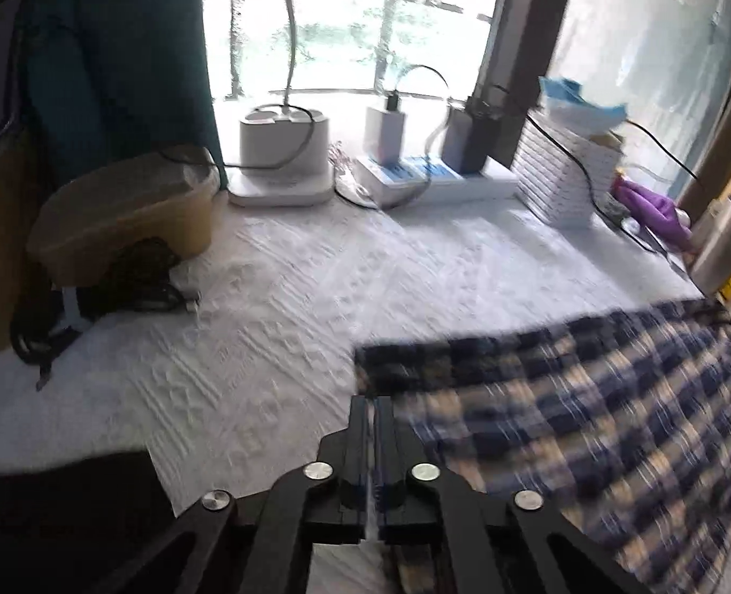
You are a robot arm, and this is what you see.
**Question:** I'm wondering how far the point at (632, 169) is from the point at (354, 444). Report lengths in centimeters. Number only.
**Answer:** 69.0

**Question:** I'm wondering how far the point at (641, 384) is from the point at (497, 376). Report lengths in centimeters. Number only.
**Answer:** 12.7

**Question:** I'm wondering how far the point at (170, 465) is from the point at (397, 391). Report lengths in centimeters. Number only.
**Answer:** 12.5

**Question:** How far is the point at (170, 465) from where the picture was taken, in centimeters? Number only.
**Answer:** 12.7

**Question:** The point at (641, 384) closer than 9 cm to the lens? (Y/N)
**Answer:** N.

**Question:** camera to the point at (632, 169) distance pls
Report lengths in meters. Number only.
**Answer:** 0.441

